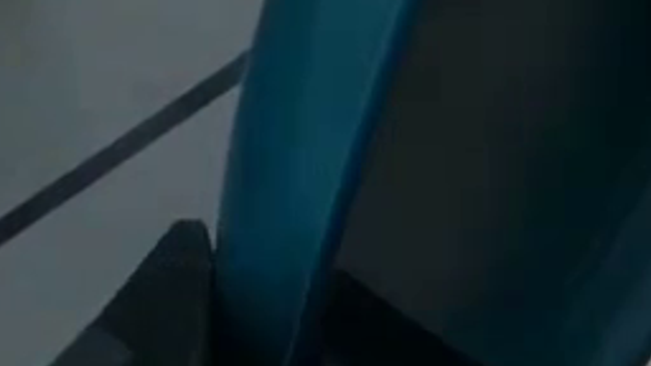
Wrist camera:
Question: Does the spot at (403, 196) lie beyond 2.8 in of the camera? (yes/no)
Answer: yes

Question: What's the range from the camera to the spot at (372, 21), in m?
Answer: About 0.070 m.

